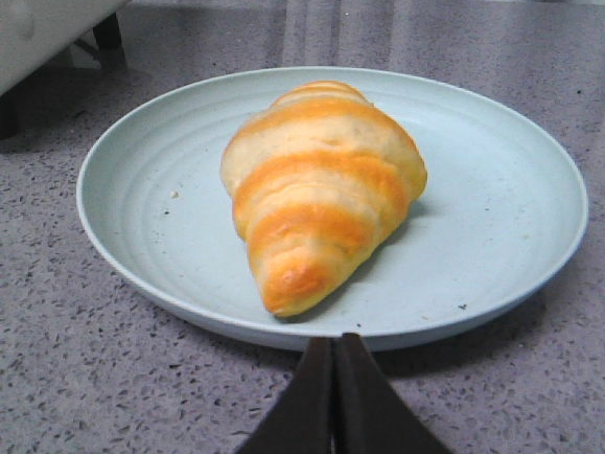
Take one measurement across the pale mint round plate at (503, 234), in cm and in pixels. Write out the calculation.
Actual span ≈ 18.5 cm
Edge pixels: (76, 205), (588, 211)
Span in pixels = √((588 - 76)² + (211 - 205)²) = 512 px
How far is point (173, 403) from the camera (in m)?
0.15
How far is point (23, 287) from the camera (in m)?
0.19
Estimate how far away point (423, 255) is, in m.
0.21
